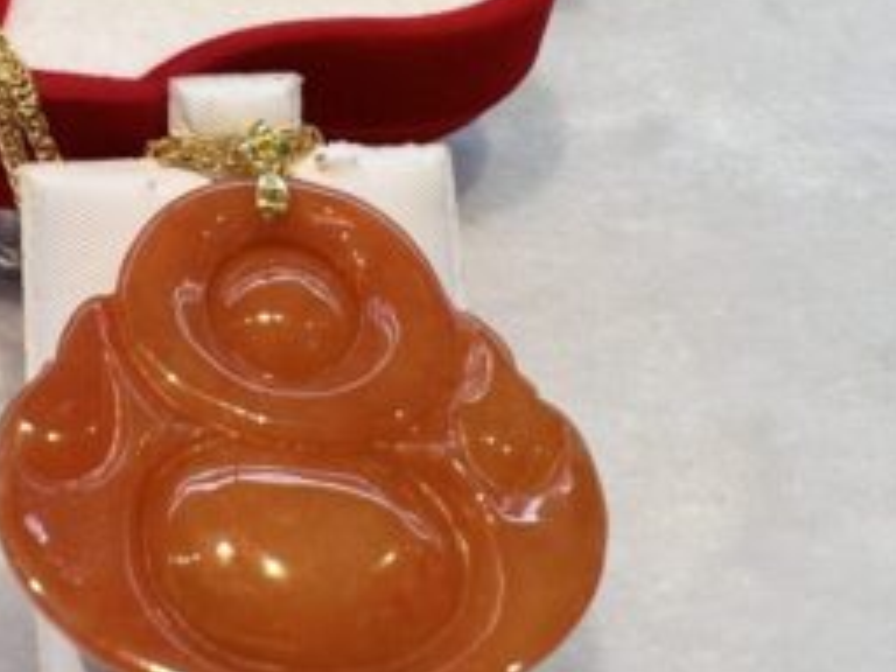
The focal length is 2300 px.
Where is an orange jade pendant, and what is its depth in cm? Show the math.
Position in the image: (292, 477)
Edge pixels: (47, 372), (586, 596)
Size in pixels = √((586 - 47)² + (596 - 372)²) = 584 px
Real size ≈ 4.9 cm
Distance = focal length × real size / size in pixels = 2300 × 4.9 / 584 = 19.3 cm
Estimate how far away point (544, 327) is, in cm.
24.7
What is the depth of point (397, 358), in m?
0.20
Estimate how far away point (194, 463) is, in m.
0.19
